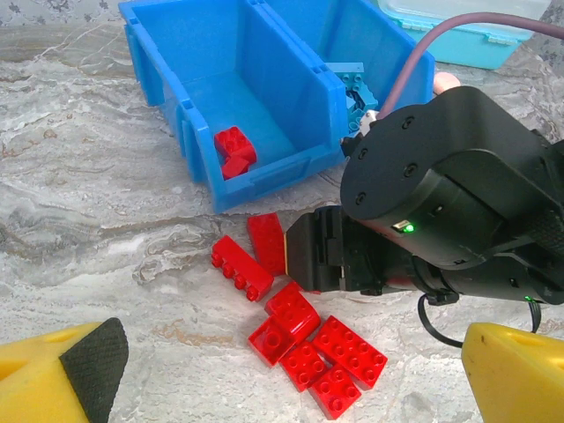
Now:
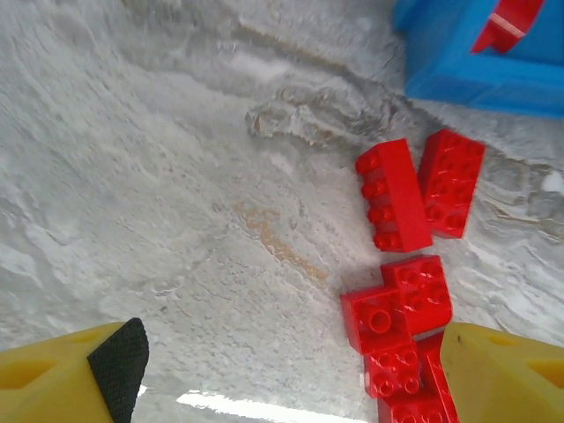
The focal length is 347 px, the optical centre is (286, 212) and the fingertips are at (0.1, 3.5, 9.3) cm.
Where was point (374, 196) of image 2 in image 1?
[230, 274]
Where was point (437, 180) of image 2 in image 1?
[260, 245]
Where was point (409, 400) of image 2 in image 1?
[321, 375]
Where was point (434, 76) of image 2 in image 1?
[218, 199]
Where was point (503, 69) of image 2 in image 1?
[249, 177]
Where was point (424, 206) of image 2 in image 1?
[260, 264]
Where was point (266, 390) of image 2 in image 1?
out of view
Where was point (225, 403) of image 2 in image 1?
out of view
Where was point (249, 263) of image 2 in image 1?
[179, 359]
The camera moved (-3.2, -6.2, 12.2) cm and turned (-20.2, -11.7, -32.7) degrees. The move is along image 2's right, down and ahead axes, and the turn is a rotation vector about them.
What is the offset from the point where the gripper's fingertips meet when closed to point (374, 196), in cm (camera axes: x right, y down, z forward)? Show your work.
Match in image 1: (230, 274)
Lens distortion: small
With the camera's turn undone = (230, 274) rotated by (20.2, 11.7, 32.7) degrees = (308, 136)
Parallax in x = 308 - 374 = -66 px
Pixels from centre = 308 - 286 = 22 px
Depth = (focal length · move right - pixels from centre · move ahead) / parallax = (347 · (-3.2) - 22 · 12.2) / (-66) = (-1110.4 - 268.4) / (-66) = -1378.8 / (-66) = 20.9 cm
Right of the camera = (x - centre x) · depth / focal length = (374 - 286) · 20.9 / 347 = 5.3 cm
Down from the camera = (y - centre y) · depth / focal length = (196 - 212) · 20.9 / 347 = -1.0 cm
Offset = (right, down, depth) - fingertips = (5.3, -1.0, 20.9) - (0.1, 3.5, 9.3) = (5.2, -4.5, 11.6) cm
Between the fingers? no
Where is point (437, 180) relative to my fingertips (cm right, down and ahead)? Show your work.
Match in image 1: (260, 245)
Lens distortion: small
With the camera's turn undone = (260, 245) rotated by (20.2, 11.7, 32.7) degrees = (349, 127)
Parallax in x = 349 - 437 = -88 px
Pixels from centre = 349 - 286 = 63 px
Depth = (focal length · move right - pixels from centre · move ahead) / parallax = (347 · (-3.2) - 63 · 12.2) / (-88) = (-1110.4 - 768.6) / (-88) = -1879 / (-88) = 21.4 cm
Right of the camera = (x - centre x) · depth / focal length = (437 - 286) · 21.4 / 347 = 9.3 cm
Down from the camera = (y - centre y) · depth / focal length = (180 - 212) · 21.4 / 347 = -2.0 cm
Offset = (right, down, depth) - fingertips = (9.3, -2.0, 21.4) - (0.1, 3.5, 9.3) = (9.2, -5.5, 12.1) cm
Between the fingers? no
